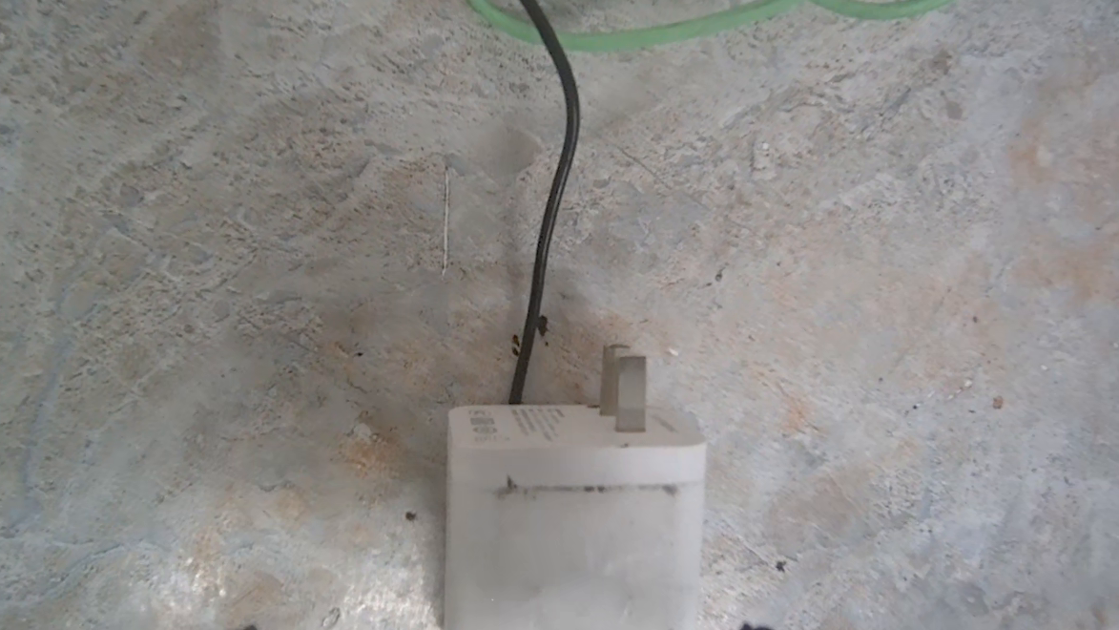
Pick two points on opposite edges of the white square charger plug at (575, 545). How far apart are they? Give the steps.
Actual size: about 5.3 cm
Edges: (445, 544), (702, 547)
Size in pixels = sqrt((702 - 445)^2 + (547 - 544)^2) = 257 px
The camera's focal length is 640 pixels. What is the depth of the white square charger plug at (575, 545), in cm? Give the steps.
Depth = focal length * actual size / size in pixels = 640 * 5.3 / 257 = 13.2 cm
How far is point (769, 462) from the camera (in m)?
0.176
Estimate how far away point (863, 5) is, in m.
0.169
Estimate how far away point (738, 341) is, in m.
0.173
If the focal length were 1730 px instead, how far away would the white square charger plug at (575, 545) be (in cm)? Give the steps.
Depth = focal length * actual size / size in pixels = 1730 * 5.3 / 257 = 35.7 cm
